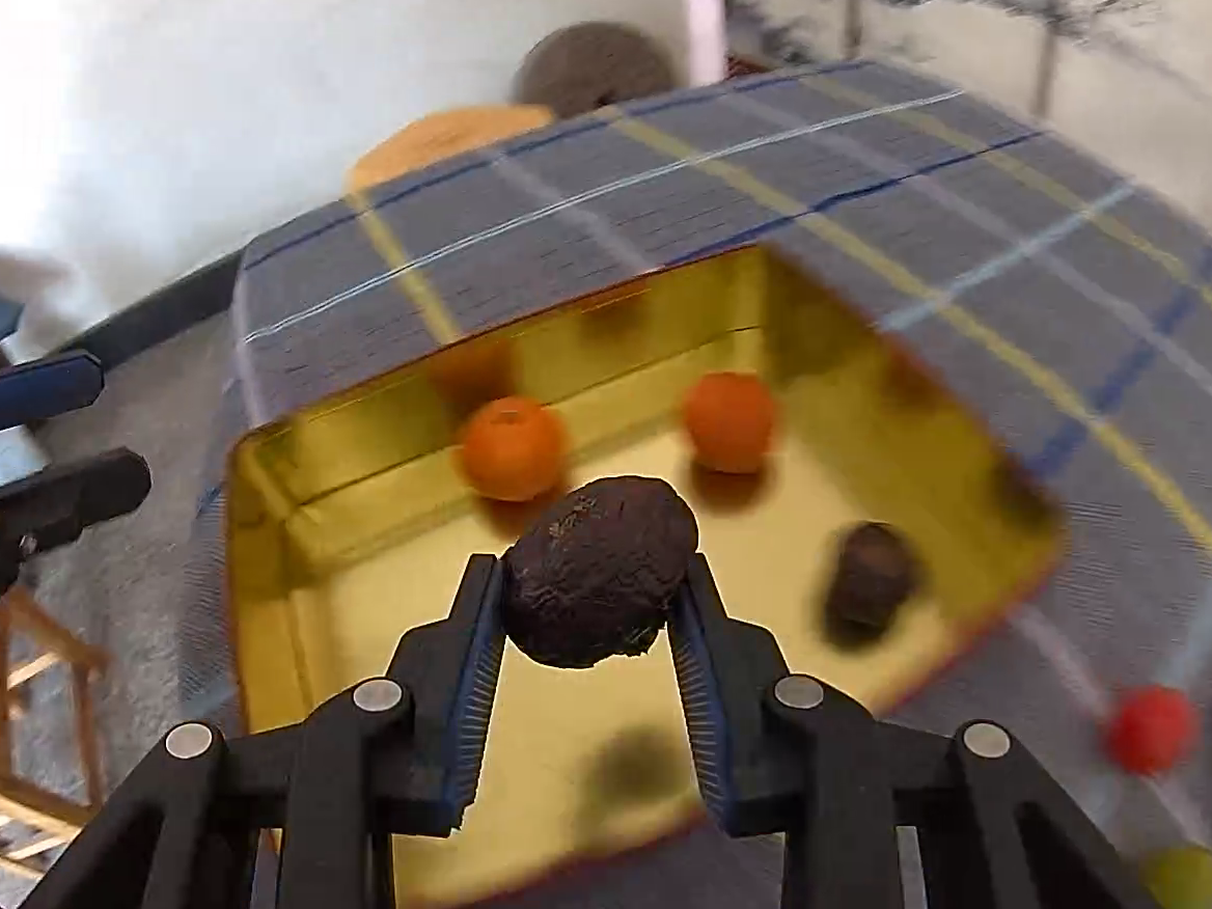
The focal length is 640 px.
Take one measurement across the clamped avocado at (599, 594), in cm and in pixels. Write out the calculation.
Real size: about 3.4 cm
Endpoints: (599, 479), (599, 662)
Apparent size = 662 - 479 = 183 px
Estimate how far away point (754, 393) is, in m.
0.224
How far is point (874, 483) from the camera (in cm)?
22.4
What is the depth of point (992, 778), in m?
0.053
